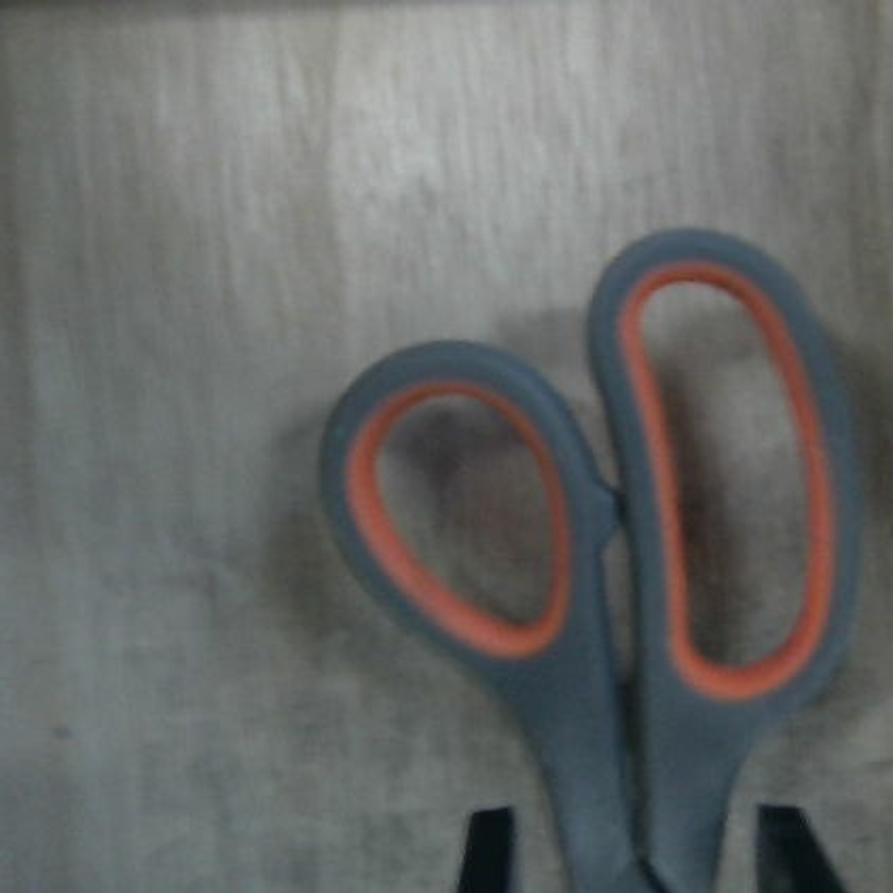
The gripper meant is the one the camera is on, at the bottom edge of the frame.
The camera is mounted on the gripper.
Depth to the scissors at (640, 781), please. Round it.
16 cm.
